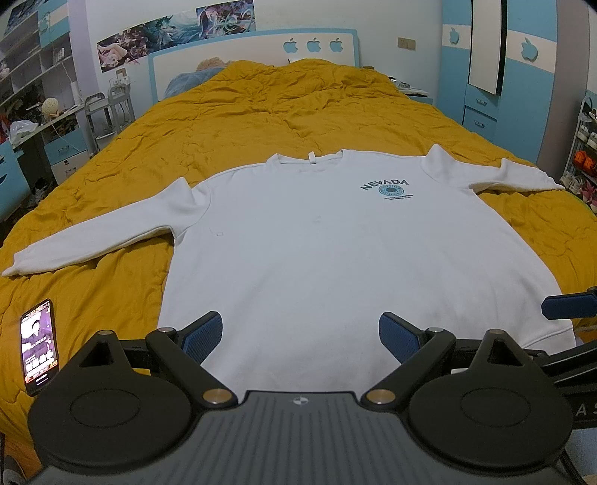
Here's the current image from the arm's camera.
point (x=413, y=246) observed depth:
36 centimetres.
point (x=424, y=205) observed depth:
45 centimetres.
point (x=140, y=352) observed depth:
9 centimetres.
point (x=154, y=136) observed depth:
96 centimetres.
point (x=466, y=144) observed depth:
69 centimetres.
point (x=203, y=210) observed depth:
49 centimetres.
